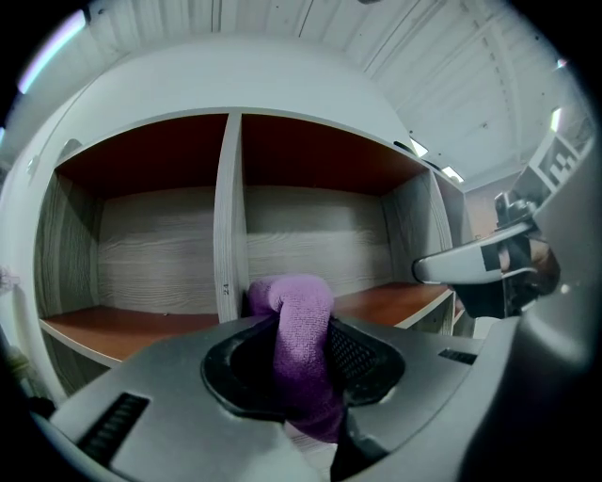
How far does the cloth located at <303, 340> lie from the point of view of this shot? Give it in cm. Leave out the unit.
6.8

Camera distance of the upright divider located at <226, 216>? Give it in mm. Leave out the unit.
83

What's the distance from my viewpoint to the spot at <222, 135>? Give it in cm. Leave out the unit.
11.5

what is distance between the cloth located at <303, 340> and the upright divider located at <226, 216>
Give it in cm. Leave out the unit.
8.6

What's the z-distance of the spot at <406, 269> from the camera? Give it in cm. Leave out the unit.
25.1

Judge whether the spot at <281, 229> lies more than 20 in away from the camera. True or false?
False.

